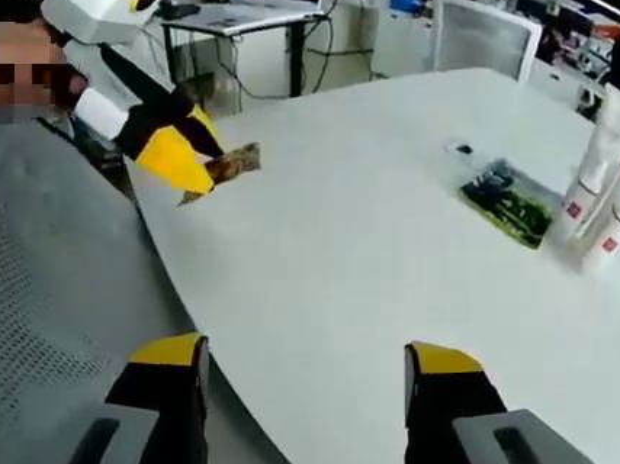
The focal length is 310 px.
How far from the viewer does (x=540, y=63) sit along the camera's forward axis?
1439 millimetres

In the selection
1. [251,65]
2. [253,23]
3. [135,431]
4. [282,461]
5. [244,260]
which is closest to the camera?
[135,431]

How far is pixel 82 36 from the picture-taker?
112mm

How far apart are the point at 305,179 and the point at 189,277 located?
163 mm

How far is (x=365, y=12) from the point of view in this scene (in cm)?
277.8

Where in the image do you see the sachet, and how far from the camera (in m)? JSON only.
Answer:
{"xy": [237, 161], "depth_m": 0.202}

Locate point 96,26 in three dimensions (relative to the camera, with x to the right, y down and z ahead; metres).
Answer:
(-0.123, -0.113, 0.113)

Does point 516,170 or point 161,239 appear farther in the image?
point 516,170

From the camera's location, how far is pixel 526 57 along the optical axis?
792mm

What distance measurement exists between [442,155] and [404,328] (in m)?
0.265

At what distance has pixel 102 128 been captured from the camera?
0.136 m

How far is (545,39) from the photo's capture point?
1.472m

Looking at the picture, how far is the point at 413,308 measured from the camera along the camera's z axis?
0.727ft

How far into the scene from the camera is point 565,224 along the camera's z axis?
0.244 metres

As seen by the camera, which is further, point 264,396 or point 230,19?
point 230,19

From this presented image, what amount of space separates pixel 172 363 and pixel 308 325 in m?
0.135

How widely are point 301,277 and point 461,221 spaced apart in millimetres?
176

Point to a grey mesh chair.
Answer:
(10, 318)

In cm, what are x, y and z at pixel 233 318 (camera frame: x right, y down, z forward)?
(-5.5, 6.3, 21.2)
